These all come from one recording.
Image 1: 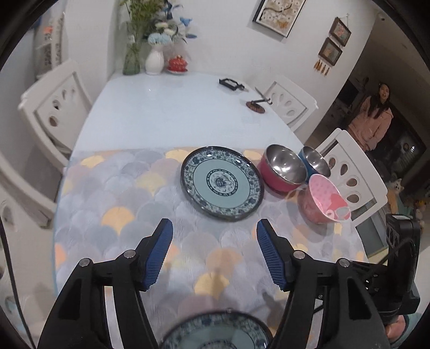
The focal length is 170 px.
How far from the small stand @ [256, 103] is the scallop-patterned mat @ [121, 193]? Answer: 70.4 centimetres
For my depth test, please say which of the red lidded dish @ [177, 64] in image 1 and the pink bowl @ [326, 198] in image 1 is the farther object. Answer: the red lidded dish
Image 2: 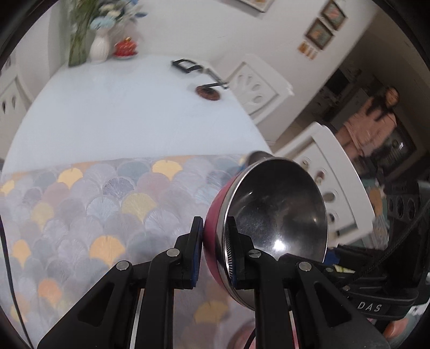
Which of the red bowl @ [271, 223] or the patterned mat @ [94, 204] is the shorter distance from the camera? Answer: the red bowl
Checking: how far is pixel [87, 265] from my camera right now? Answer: 16.7 centimetres
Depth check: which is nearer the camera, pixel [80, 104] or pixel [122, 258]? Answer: pixel [122, 258]
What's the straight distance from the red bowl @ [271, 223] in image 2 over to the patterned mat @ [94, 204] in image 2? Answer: 26.0 centimetres
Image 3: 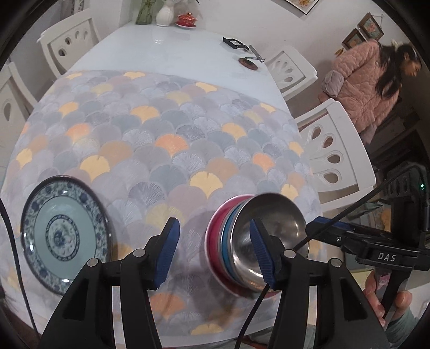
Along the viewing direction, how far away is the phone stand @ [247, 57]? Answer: 56.3 centimetres
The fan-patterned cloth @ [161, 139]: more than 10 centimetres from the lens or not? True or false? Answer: true
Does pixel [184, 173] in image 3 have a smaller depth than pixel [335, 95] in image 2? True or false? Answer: true
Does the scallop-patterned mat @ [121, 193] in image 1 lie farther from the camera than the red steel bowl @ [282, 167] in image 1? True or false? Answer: false
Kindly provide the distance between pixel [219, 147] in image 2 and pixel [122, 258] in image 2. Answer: 31.9 centimetres
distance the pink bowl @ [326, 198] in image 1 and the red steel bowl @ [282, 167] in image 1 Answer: 15.9 centimetres
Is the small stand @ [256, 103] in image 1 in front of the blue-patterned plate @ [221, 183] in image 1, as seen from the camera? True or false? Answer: false
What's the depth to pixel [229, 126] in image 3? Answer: 35.4 centimetres
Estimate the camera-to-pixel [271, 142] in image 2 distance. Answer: 181.6 centimetres
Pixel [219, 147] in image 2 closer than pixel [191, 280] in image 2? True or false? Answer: false
